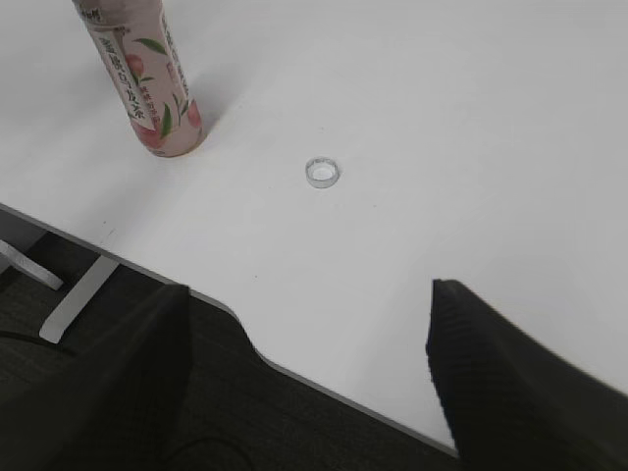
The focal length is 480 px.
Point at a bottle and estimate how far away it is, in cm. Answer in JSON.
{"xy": [130, 31], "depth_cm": 34.9}
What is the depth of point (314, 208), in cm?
42.1
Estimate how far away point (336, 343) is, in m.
0.35
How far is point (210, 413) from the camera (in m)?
1.03
